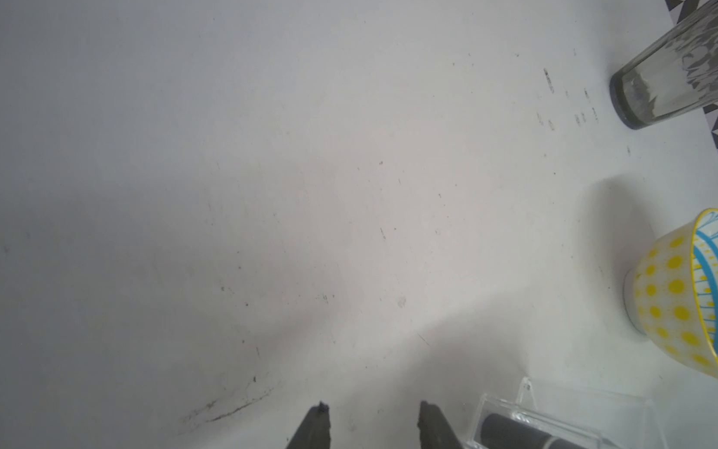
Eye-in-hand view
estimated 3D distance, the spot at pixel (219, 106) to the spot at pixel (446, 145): 5.5 in
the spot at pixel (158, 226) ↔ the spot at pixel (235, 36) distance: 4.1 in
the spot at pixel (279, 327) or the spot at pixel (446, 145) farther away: The spot at pixel (446, 145)
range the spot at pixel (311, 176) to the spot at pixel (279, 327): 3.0 in
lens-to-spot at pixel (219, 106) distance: 6.0 in
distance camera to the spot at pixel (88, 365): 4.3 in
